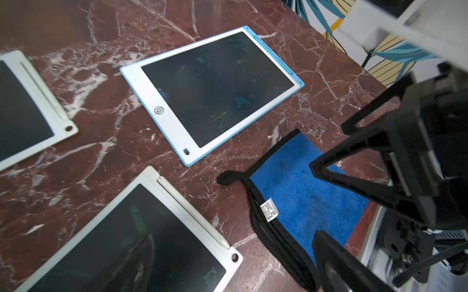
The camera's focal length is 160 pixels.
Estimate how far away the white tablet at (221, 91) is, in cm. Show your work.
Physical size: about 18.9 cm
Edge pixels: (188, 44), (246, 126)
Apparent size = sqrt((246 - 188)^2 + (126 - 44)^2) = 100 px
Distance from the camera = focal length * physical size / apparent size = 160 * 18.9 / 100 = 30.2 cm
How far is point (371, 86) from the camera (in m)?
0.399
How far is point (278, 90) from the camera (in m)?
0.319
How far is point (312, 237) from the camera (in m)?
0.203
